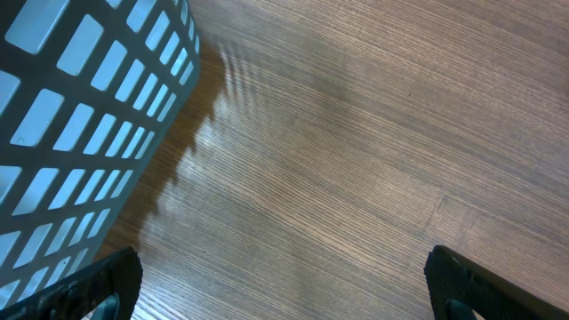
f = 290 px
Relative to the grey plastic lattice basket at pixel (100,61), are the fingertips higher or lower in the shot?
Lower.

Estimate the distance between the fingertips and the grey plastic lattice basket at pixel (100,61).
Approx. 130 millimeters.

